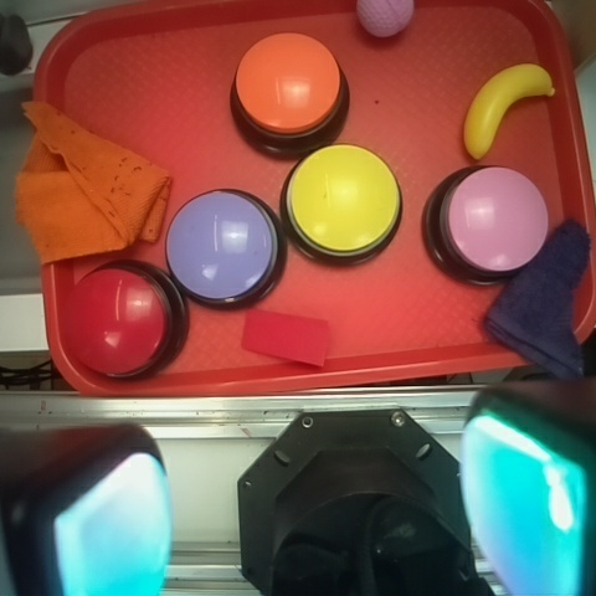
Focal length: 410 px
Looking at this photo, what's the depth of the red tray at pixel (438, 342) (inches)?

Around 11.9 in.

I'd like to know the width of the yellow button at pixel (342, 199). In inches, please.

Somewhere near 3.1 in.

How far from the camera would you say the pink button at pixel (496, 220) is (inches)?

10.6 in, roughly.

